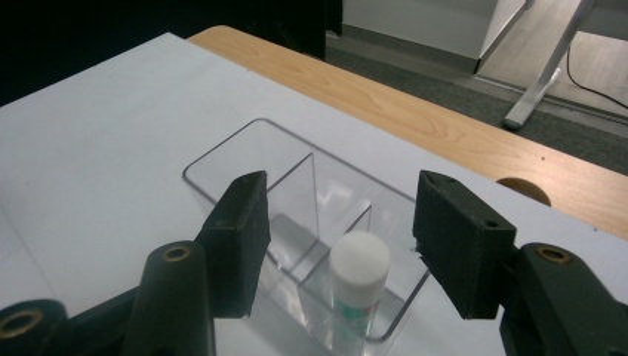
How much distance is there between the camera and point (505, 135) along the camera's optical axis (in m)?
0.351

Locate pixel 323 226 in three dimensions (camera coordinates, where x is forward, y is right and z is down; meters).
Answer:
(0.235, 0.007, 0.035)

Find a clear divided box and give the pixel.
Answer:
[245,152]

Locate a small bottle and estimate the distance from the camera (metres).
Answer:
(357,285), 0.128 metres

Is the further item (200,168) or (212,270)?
(200,168)

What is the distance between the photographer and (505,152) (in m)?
0.334

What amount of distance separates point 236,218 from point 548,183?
0.333 meters

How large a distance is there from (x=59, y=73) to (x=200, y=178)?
2.937 feet

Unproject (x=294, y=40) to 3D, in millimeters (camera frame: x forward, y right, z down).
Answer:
(1467, -89, -624)

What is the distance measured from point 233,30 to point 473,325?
0.557 metres

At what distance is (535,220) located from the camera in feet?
0.837

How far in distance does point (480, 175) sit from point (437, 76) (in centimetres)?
148.0

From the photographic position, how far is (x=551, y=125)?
4.314 feet

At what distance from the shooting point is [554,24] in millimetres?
1882

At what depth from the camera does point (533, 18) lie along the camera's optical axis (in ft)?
6.392

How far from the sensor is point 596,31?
4.235 ft

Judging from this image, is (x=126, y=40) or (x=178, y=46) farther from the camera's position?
(x=126, y=40)

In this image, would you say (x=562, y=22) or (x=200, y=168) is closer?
(x=200, y=168)

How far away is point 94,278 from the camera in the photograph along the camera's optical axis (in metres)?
0.243
